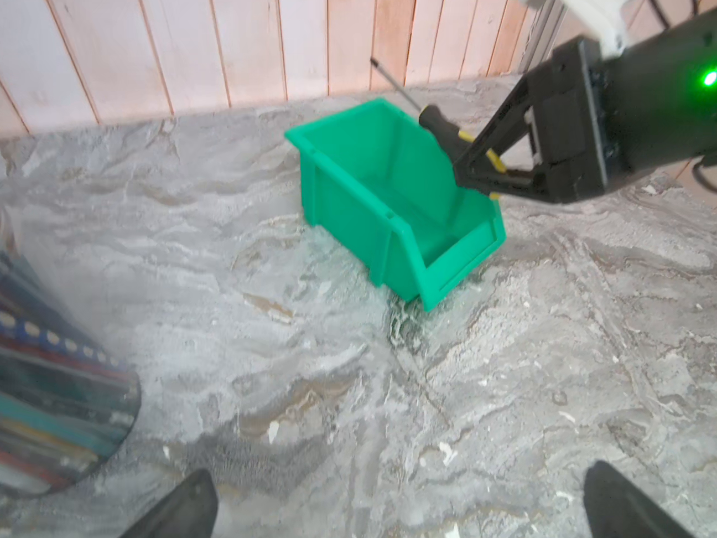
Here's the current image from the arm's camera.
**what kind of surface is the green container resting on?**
a grey marble-patterned surface

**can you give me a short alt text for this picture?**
a black robot gripper holds a screwdriver over a green plastic bin on a marbled surface.

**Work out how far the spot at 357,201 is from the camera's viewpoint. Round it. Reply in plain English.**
The scene depth at the spot at 357,201 is 12 inches.

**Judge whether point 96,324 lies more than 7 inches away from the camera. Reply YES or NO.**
YES

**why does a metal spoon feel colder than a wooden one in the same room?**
metal conducts heat away from your hand faster than wood does.

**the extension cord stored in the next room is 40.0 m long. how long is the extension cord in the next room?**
40.0 m

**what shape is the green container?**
it's a roughly rectangular open-topped box with a lowered front edge.

